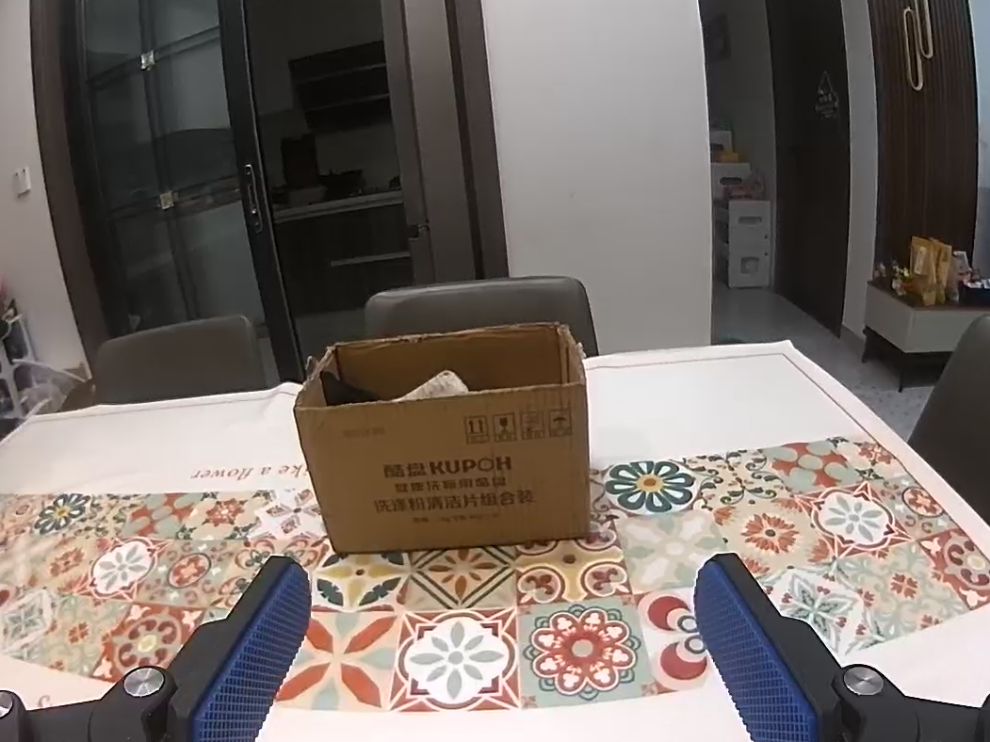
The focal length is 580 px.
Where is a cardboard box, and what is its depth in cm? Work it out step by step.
Pixel: (490, 466)
Edge pixels: (305, 456), (587, 426)
Span in pixels = sqrt((587 - 305)**2 + (456 - 426)**2) = 284 px
Physical span ~ 22.7 cm
Depth = focal length * physical span / span in pixels = 580 * 22.7 / 284 = 46.4 cm
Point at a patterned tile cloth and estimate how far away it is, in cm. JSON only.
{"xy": [103, 585], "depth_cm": 47.2}
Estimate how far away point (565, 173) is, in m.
1.49
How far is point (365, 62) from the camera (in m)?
3.15
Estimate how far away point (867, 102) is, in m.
2.04
